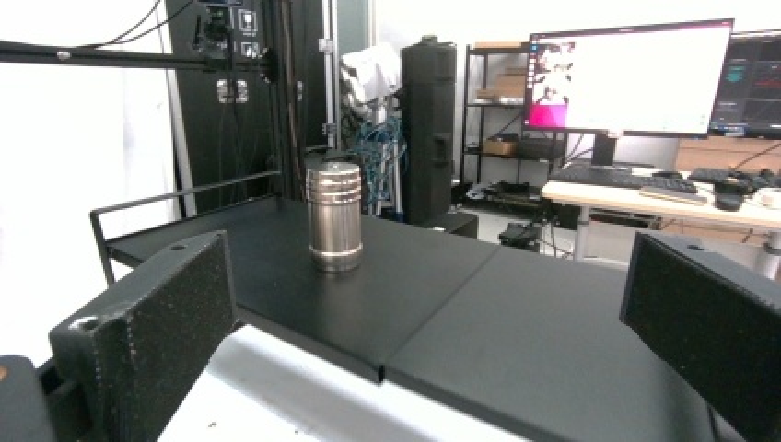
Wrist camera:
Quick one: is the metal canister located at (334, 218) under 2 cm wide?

no

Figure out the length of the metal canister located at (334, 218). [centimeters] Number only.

8

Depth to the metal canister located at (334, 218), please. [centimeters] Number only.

30

